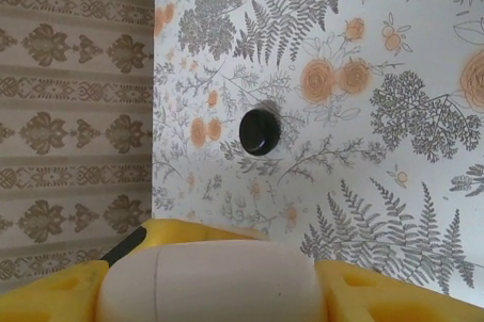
**Question:** Teleop here, how wide is the black earbud @ <260, 130> so I can set the jaws, in mm?
**Answer:** Measured across, the black earbud @ <260, 130> comes to 44 mm.

**Question:** Please compare the black earbud @ <260, 130> and the charging case @ <208, 304> and say which is nearer to the camera.
**Answer:** Weighing the black earbud @ <260, 130> against the charging case @ <208, 304> for camera distance, the nearer is the charging case.

